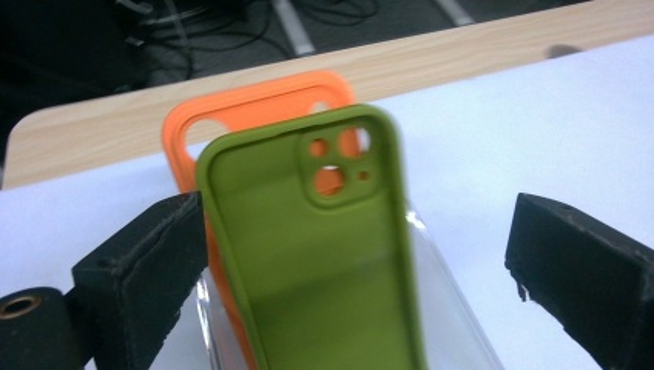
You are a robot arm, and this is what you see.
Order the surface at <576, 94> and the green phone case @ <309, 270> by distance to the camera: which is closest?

the green phone case @ <309, 270>

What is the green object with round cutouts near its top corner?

a phone case

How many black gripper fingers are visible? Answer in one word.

Two

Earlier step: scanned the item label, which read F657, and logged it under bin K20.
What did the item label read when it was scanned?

F657

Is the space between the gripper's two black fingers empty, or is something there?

Something is there between the fingers.

